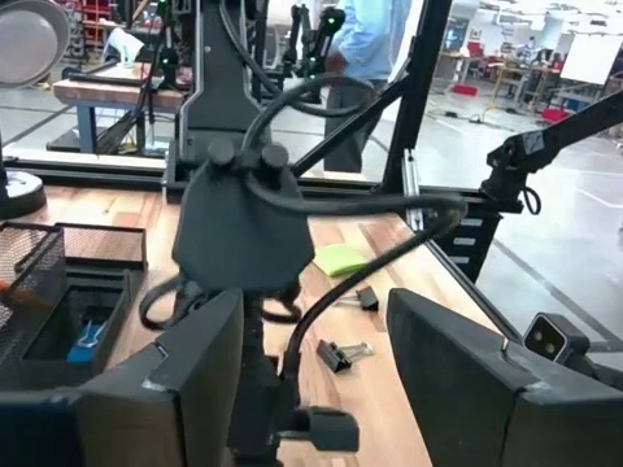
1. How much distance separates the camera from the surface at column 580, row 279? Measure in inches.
About 103.9 in.
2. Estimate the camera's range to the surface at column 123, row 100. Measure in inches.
About 66.0 in.
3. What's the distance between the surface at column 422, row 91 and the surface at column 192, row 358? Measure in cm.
About 76.6 cm.
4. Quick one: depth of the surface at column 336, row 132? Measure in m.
About 0.742 m.
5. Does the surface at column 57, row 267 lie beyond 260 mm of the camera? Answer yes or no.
Yes.
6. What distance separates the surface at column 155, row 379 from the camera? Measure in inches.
About 2.3 in.
